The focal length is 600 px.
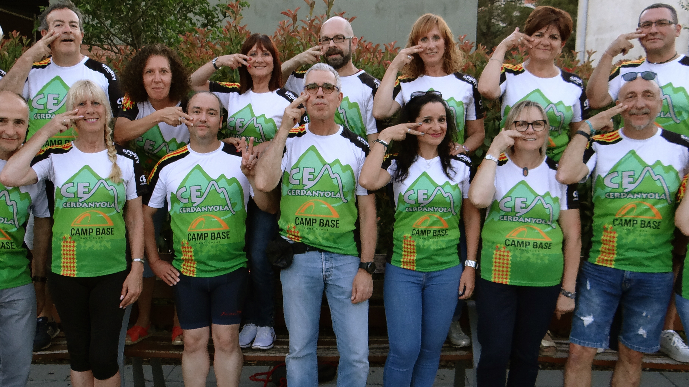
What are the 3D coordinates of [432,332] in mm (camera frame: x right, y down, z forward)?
(497, 788, 3408)

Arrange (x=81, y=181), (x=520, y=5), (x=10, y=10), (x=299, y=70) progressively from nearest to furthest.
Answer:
(x=81, y=181) < (x=299, y=70) < (x=10, y=10) < (x=520, y=5)

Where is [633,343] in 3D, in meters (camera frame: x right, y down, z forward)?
(1.63, 0.84, 3.42)

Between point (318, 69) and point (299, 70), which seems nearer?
point (318, 69)

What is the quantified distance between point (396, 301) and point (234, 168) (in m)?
1.21

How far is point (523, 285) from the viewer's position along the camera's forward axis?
331 centimetres

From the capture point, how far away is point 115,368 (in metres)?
3.42

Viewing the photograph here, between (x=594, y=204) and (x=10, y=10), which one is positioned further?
(x=10, y=10)

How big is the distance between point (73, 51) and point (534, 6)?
42.1 meters

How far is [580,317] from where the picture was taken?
11.4ft

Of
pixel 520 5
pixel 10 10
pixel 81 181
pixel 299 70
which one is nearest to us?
pixel 81 181

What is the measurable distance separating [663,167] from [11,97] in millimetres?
3590

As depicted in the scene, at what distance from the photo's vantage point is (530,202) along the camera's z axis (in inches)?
132

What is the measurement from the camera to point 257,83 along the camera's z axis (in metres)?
3.87

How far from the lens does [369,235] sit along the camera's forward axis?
348cm

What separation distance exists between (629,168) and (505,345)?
120cm

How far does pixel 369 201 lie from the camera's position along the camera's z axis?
3465 millimetres

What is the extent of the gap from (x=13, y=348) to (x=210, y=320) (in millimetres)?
1077

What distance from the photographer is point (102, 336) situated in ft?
10.8

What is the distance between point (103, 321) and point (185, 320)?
0.44 meters

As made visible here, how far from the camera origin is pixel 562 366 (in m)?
4.45

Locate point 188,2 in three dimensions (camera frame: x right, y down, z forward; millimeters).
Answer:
(-2209, -2704, 8404)

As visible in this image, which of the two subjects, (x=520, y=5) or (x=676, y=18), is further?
(x=520, y=5)
